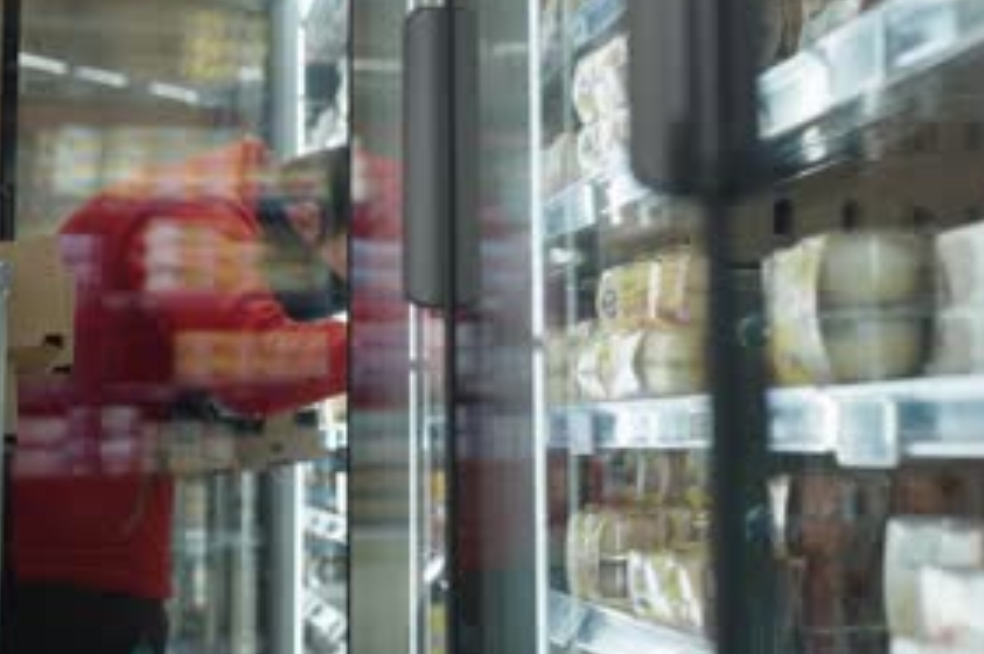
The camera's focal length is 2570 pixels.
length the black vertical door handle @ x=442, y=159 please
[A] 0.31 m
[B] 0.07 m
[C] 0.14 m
[A]
